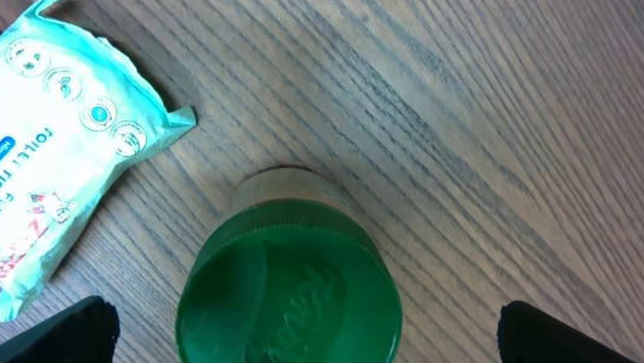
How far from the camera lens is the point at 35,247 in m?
0.154

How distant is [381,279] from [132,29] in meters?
0.148

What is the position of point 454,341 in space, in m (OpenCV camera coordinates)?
(0.072, 0.087, 0.215)

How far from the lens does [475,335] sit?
216 millimetres

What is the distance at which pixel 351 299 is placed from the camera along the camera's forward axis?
114 millimetres

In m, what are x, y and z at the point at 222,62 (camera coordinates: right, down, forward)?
(-0.045, -0.053, 0.175)

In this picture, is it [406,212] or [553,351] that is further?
[406,212]

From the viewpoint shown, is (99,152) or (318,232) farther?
(99,152)

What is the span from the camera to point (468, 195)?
199 mm

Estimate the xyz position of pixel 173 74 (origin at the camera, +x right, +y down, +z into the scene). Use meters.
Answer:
(-0.066, -0.048, 0.174)

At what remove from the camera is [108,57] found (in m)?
0.154

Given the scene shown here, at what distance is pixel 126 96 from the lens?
0.513 ft

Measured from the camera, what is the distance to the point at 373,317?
11.5 centimetres

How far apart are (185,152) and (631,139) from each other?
222 mm

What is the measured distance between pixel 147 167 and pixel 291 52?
85 mm

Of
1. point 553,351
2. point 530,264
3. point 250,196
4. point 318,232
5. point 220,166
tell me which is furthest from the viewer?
point 530,264

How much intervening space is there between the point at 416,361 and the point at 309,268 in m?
0.139

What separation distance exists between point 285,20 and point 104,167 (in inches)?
3.88

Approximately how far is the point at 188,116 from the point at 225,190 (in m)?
0.039

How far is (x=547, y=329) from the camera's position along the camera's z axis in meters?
0.078

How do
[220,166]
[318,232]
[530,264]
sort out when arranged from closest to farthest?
[318,232]
[220,166]
[530,264]

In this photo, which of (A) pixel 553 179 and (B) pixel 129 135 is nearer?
(B) pixel 129 135

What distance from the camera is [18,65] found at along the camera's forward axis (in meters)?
0.144
